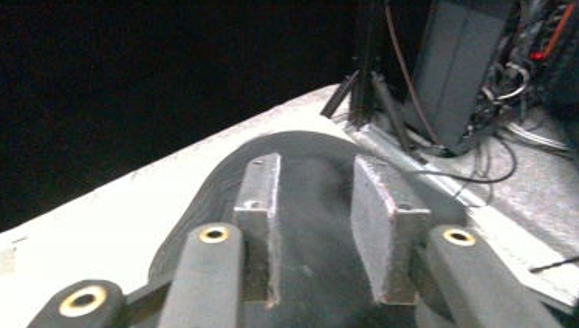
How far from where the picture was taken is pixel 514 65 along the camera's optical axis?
1.394 metres

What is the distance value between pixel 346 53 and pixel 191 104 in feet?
2.170

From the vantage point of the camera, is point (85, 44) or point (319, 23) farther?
point (319, 23)

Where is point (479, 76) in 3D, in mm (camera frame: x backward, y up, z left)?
(-1170, 304, -658)

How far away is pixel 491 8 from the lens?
103.4 centimetres

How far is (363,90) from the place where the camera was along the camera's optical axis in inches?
53.98

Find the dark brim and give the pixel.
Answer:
(211, 180)

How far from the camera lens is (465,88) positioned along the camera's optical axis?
122.7 centimetres

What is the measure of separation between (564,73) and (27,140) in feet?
6.493

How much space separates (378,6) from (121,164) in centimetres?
99.6

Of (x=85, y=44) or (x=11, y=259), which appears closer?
(x=11, y=259)

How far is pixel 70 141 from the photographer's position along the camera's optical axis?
89.7 cm

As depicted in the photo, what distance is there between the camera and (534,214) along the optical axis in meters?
1.253

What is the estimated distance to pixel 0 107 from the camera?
2.525ft

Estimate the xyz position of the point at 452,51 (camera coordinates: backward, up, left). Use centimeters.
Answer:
(-118.8, 39.8, -57.7)

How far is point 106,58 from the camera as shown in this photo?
0.848 m

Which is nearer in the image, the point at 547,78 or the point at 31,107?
the point at 31,107

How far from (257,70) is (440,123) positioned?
30.59 inches
